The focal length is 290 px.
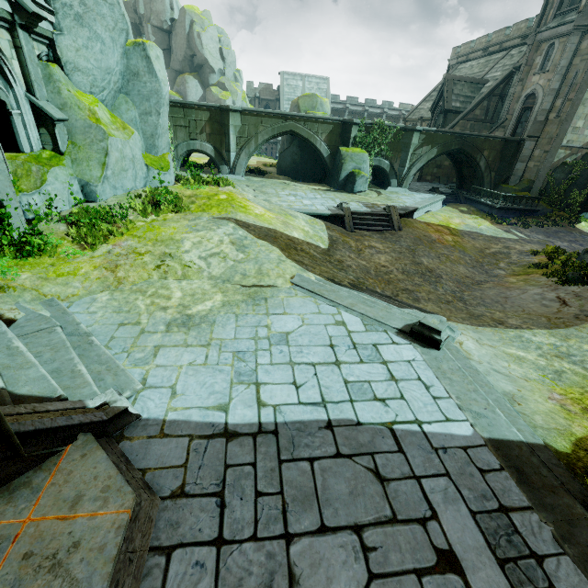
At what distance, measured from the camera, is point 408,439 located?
4344 millimetres

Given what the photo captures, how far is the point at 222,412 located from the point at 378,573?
2.65 meters

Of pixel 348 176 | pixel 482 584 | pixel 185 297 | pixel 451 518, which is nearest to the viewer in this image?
pixel 482 584

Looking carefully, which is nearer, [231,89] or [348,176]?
[348,176]

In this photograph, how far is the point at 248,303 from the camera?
727 cm

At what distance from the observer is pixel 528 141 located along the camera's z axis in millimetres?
24969

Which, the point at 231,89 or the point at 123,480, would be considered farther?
the point at 231,89

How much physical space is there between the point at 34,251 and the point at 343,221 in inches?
538

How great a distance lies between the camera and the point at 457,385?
5406mm

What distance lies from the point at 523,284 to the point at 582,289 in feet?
6.38

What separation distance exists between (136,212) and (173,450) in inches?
357

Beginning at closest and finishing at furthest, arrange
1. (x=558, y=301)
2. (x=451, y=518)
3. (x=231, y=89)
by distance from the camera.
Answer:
1. (x=451, y=518)
2. (x=558, y=301)
3. (x=231, y=89)

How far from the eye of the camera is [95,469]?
3322 mm

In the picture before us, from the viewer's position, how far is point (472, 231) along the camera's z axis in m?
20.6

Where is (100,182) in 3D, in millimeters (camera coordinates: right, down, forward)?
(-6763, -3904, 10281)

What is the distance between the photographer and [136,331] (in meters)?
5.97

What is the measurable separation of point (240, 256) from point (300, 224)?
6090 millimetres

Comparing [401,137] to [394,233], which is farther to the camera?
[401,137]

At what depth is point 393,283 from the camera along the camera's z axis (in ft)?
37.8

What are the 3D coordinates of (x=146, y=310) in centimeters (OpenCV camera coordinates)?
(-333, 36, 664)

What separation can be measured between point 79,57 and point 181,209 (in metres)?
6.09

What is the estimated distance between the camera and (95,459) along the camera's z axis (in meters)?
3.41

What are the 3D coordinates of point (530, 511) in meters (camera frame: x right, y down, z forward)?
(2.91, 2.68, 3.62)
